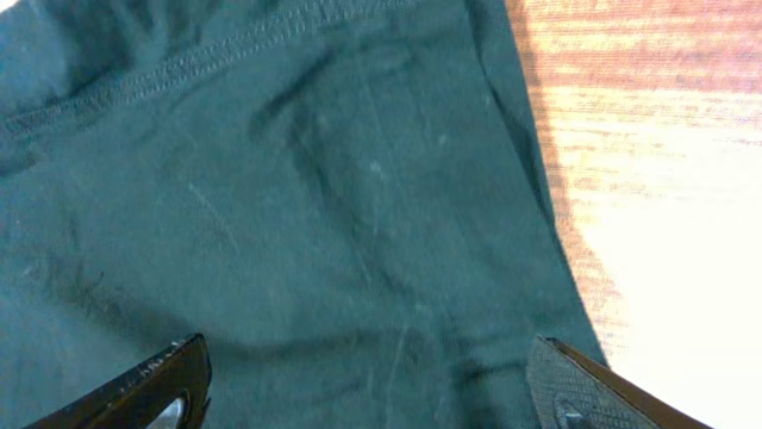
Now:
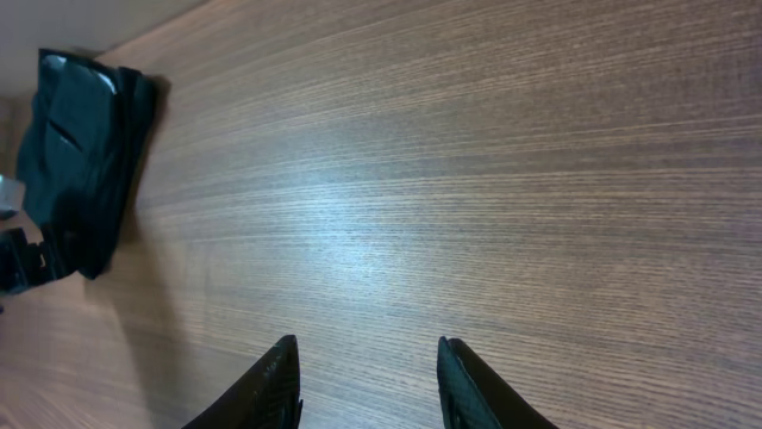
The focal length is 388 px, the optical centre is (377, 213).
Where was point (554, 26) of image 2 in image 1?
out of view
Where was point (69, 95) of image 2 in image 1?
out of view
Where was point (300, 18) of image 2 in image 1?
out of view
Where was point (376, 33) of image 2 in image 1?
out of view
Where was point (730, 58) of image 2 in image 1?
out of view
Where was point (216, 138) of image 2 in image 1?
out of view
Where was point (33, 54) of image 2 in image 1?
out of view
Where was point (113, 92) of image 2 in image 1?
out of view
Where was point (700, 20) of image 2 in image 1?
out of view
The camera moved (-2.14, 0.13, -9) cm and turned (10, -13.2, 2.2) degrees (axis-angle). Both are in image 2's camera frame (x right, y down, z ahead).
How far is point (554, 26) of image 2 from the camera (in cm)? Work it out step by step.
In image 1: out of view, so can't triangulate
Depth ~ 24.5 cm
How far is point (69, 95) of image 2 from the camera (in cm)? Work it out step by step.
In image 1: out of view, so can't triangulate
Depth ~ 52.3 cm
